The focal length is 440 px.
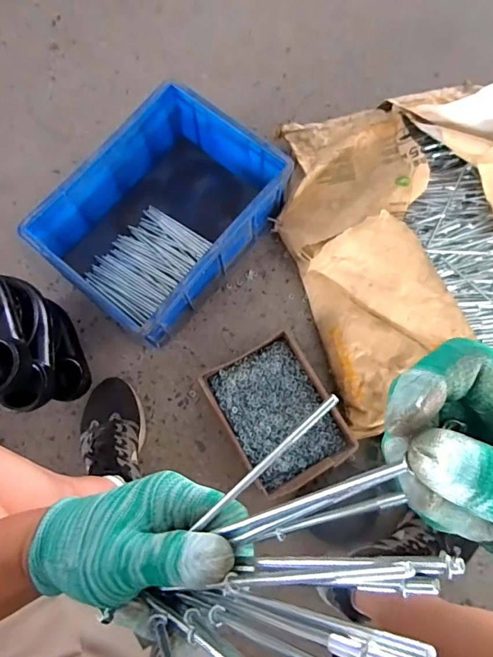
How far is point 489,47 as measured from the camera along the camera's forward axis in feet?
3.29

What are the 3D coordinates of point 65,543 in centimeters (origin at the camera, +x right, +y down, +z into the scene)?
(-10.5, 12.5, 25.2)

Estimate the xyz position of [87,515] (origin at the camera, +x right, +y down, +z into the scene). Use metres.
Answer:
(-0.095, 0.111, 0.259)

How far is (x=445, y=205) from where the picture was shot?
2.609 ft

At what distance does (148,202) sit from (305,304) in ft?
1.25

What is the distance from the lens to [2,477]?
0.41 metres

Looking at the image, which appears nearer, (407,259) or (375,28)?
(407,259)

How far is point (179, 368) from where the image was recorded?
809 mm

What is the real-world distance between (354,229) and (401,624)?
1.861ft

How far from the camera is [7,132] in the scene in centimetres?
91.8

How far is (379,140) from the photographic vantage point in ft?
2.67

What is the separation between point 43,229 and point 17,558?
2.015 feet

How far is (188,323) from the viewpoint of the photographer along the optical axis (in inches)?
32.60

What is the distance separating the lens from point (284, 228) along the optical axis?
2.713ft

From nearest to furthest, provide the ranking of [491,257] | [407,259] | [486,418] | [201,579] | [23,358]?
[486,418]
[201,579]
[23,358]
[407,259]
[491,257]

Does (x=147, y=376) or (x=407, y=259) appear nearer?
(x=407, y=259)

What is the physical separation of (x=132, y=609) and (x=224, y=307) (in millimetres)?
615

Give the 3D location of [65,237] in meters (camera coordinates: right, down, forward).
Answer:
(-0.334, -0.167, 0.802)

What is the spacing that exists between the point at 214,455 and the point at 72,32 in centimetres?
96.9

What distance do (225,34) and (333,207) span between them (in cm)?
51.6

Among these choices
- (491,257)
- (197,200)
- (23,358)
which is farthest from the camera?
(197,200)

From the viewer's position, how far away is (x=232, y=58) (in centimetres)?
96.9

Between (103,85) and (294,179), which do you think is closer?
(294,179)
